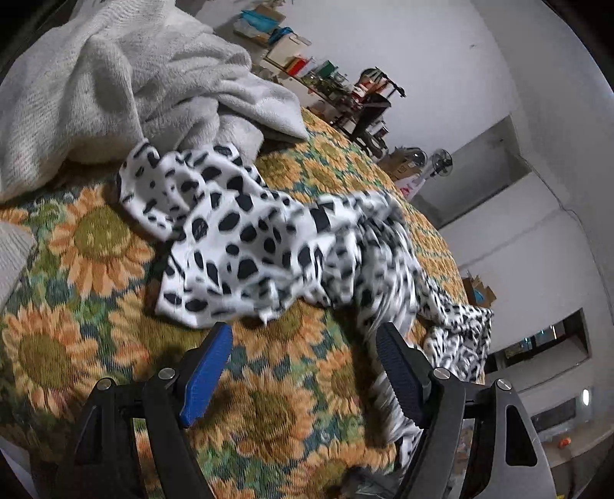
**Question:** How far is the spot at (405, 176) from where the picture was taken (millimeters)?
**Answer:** 2628 mm.

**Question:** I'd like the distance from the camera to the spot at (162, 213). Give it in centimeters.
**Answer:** 13.2 cm.

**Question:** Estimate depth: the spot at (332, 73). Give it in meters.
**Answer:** 1.616 m.

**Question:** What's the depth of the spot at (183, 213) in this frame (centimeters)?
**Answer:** 13.7 cm.

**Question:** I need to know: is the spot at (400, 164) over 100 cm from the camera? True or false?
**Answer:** True.

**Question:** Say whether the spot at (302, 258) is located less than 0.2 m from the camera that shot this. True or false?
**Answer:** True.

